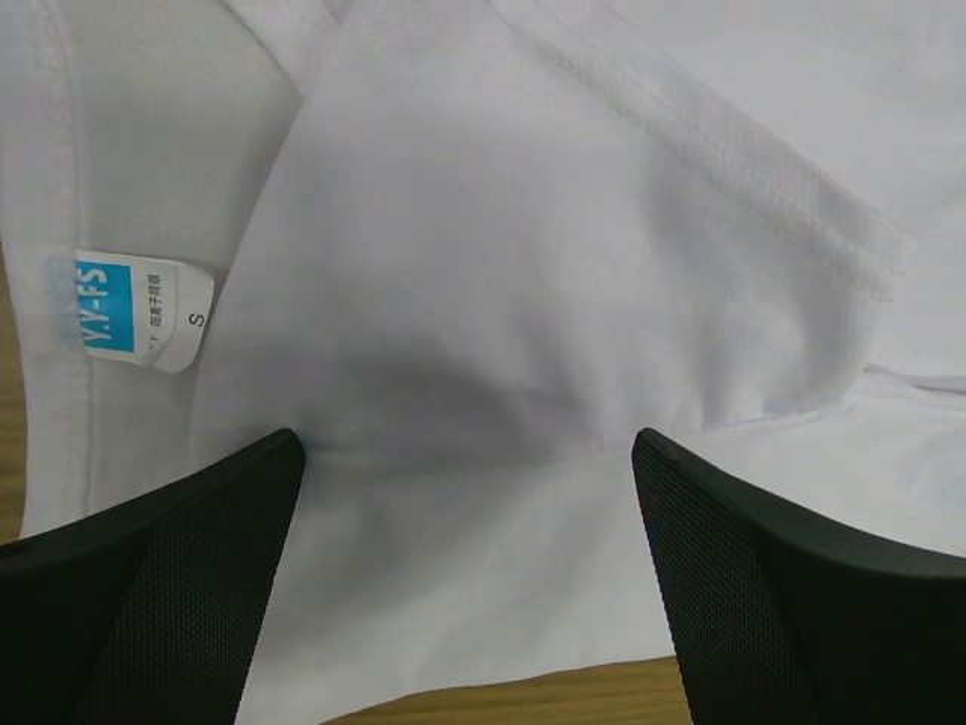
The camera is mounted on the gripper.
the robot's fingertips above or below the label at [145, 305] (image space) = Below
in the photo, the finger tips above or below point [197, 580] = Above
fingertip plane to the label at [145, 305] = 1.2 cm
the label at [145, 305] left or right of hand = Left
